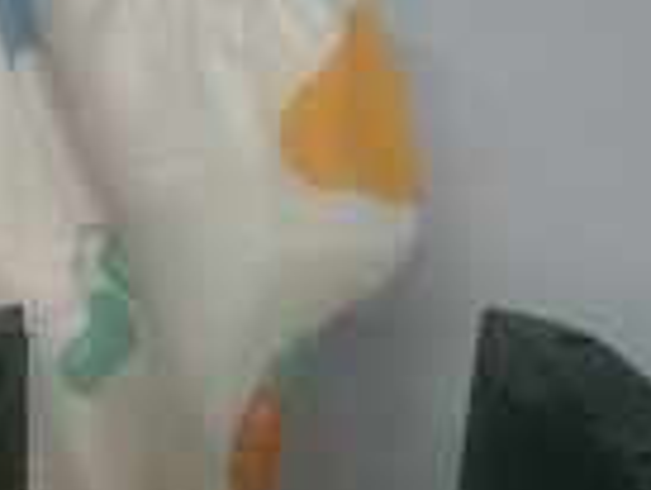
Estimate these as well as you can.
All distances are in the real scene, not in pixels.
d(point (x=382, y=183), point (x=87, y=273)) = 4 cm
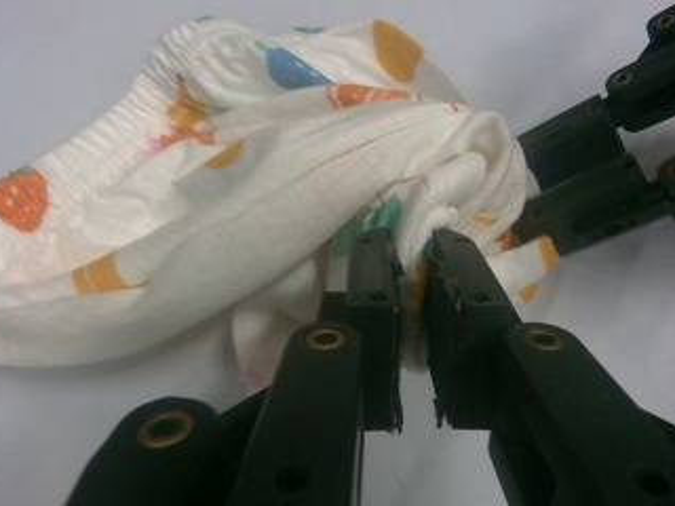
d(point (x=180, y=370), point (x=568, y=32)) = 24 cm
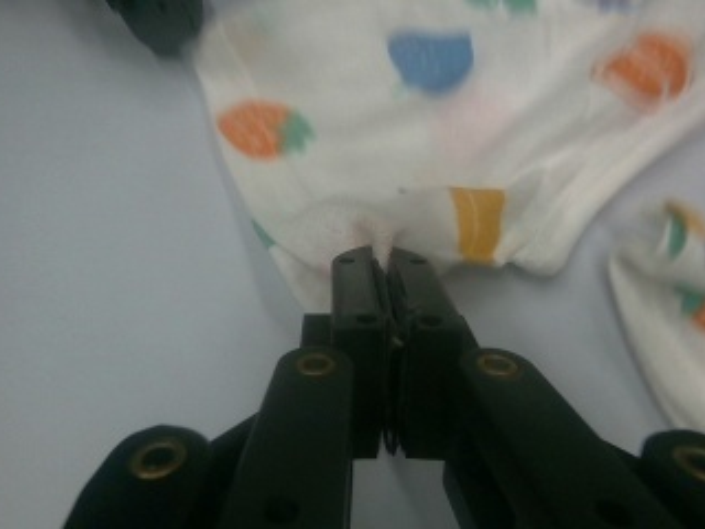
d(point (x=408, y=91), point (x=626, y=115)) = 7 cm
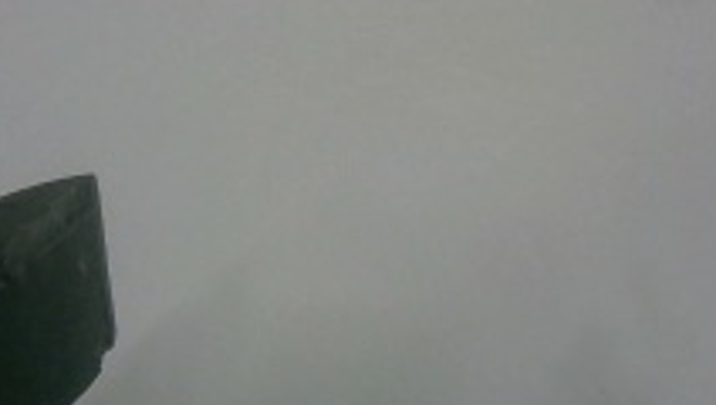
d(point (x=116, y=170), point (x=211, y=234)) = 4 cm
